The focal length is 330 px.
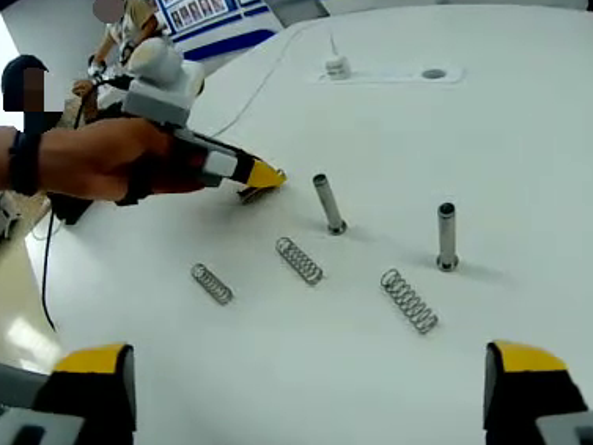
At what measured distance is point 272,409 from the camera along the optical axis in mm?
195

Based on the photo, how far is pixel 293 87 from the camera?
0.585 meters

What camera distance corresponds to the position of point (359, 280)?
0.810 feet

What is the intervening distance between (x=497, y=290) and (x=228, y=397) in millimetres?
202

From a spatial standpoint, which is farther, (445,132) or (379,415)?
(445,132)

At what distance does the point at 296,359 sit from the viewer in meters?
0.218

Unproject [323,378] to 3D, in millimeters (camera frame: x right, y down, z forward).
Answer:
(17, 103, 201)

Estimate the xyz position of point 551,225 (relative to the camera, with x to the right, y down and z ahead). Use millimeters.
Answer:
(202, 8, 207)

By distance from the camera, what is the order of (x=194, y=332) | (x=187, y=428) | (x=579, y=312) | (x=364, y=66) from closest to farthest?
1. (x=579, y=312)
2. (x=187, y=428)
3. (x=194, y=332)
4. (x=364, y=66)

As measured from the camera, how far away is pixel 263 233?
323 millimetres

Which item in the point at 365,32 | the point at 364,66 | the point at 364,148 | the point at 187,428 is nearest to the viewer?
the point at 187,428

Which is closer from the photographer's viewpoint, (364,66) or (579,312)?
(579,312)

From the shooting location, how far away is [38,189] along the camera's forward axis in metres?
0.230

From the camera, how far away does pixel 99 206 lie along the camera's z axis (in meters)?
0.523

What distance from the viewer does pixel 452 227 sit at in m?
0.195

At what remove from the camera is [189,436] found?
19.4 centimetres

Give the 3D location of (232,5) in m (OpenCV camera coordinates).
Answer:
(-0.623, -1.979, 2.533)

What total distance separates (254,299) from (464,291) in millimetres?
164

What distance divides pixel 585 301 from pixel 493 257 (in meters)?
0.082

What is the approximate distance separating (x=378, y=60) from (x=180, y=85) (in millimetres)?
431

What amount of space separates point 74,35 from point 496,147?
5072 millimetres

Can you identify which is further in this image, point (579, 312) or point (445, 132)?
point (445, 132)

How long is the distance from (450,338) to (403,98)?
0.344m
